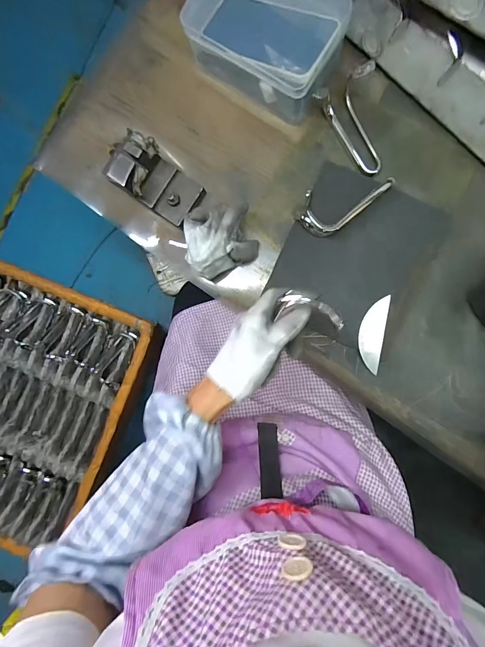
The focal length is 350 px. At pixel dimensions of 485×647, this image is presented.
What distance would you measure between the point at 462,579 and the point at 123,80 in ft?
5.257

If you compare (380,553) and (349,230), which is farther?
(349,230)

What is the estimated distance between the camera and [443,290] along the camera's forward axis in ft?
1.439

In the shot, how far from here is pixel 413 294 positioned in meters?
0.439

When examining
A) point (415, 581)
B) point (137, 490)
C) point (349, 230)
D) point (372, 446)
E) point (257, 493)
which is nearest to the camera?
point (415, 581)

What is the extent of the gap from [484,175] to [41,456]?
36.21 inches

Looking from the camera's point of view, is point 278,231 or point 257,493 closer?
point 257,493

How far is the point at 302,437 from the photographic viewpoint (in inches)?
17.03

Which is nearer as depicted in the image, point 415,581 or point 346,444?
point 415,581

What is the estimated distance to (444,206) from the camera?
445 mm

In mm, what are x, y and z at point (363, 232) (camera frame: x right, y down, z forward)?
(149, -112, 427)

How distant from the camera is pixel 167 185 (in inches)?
17.91

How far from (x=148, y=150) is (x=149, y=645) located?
453mm

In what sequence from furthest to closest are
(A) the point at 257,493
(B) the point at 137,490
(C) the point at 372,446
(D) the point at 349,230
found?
1. (C) the point at 372,446
2. (D) the point at 349,230
3. (A) the point at 257,493
4. (B) the point at 137,490

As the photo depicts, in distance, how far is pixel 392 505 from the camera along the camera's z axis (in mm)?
452

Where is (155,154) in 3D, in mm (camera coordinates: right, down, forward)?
(-107, -210, 427)

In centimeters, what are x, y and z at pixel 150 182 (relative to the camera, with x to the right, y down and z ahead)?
(-12.1, -18.5, 45.3)

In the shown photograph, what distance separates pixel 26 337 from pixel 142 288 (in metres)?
0.574

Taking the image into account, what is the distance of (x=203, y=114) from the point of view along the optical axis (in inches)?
19.10

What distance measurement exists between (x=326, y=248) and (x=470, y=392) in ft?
0.844

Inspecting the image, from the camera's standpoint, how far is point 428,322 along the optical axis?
44.0 centimetres

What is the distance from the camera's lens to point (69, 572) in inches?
12.01

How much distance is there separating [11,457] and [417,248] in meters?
0.879
